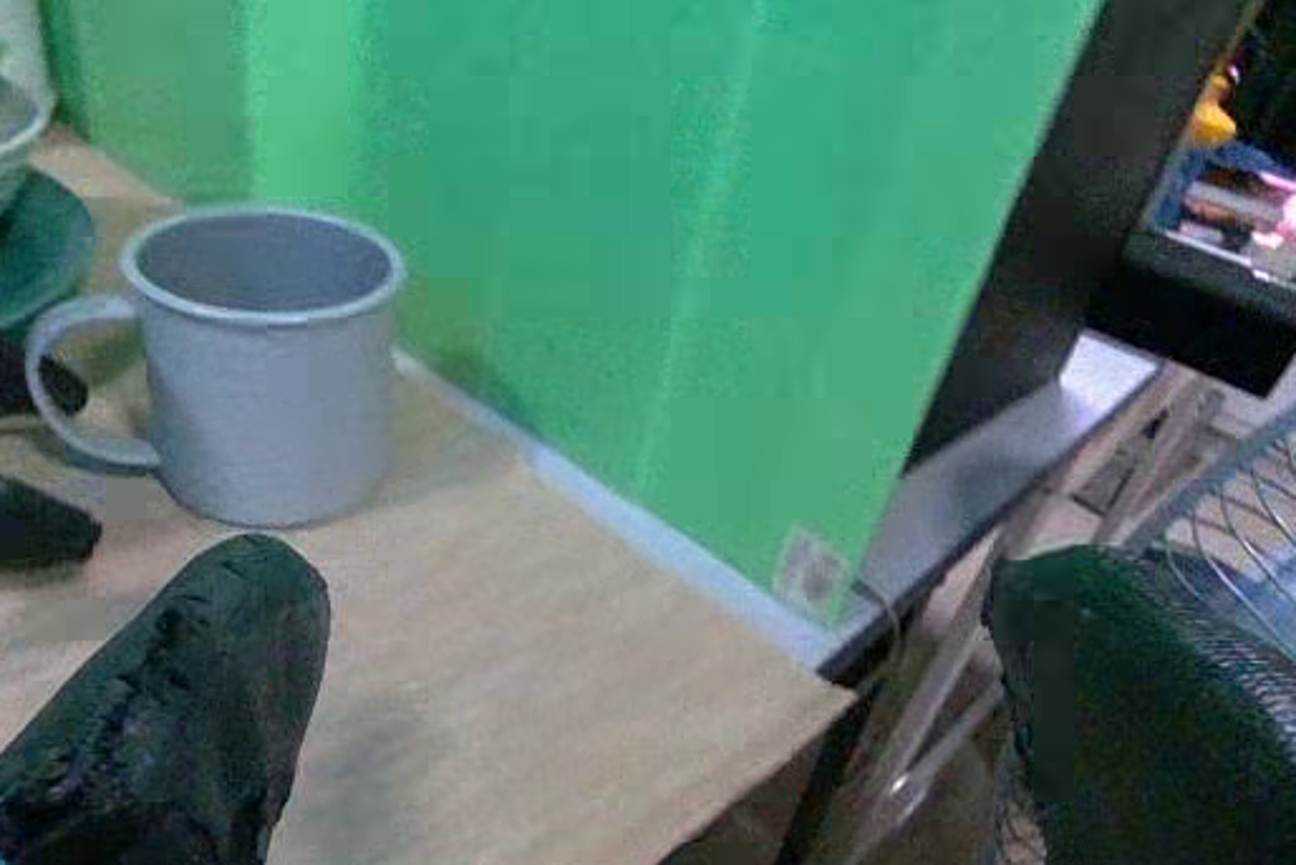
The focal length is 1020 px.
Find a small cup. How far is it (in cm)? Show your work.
Pixel: (263, 455)
Edge pixels: (26, 347), (392, 377)
Apparent size = sqrt((392 - 26)^2 + (377 - 347)^2) = 367 px
Real size ≈ 10.8 cm
Depth = focal length * real size / apparent size = 1020 * 10.8 / 367 = 30.0 cm
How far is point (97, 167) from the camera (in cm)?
51.4
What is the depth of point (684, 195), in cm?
30.6
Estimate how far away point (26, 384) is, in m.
0.308
